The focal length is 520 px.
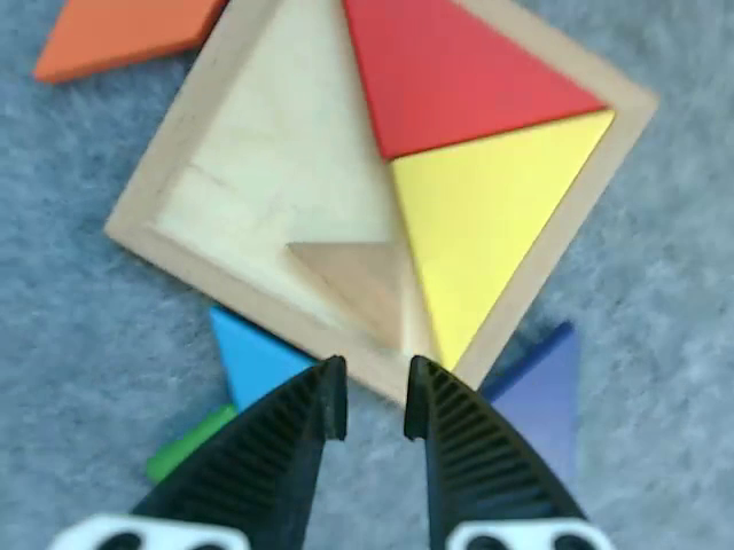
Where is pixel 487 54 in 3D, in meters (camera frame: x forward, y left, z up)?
(0.151, -0.031, 0.064)

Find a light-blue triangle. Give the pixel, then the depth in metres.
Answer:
(257, 356), 0.159 metres

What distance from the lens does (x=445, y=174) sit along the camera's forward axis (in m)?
0.154

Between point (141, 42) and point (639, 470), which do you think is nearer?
point (141, 42)

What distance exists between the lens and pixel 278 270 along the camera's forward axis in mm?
158

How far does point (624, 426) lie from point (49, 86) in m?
0.208

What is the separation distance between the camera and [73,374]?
162 mm

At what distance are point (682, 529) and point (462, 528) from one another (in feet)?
0.468

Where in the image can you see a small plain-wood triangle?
(354, 281)

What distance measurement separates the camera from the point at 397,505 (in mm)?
172

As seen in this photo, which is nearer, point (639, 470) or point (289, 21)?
point (289, 21)

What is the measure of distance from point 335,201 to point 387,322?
0.134 feet

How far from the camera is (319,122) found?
0.154m

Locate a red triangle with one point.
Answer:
[447, 81]

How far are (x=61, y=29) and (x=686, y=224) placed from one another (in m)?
0.193

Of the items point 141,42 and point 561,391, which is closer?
point 141,42

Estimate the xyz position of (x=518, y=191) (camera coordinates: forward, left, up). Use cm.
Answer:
(15.6, -4.1, 2.5)

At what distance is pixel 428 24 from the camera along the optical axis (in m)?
0.149

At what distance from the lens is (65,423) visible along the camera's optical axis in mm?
164

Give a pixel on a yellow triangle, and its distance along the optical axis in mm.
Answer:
(483, 219), 156 mm

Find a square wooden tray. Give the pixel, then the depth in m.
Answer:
(276, 150), 0.154 m

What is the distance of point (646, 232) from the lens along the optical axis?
165 millimetres
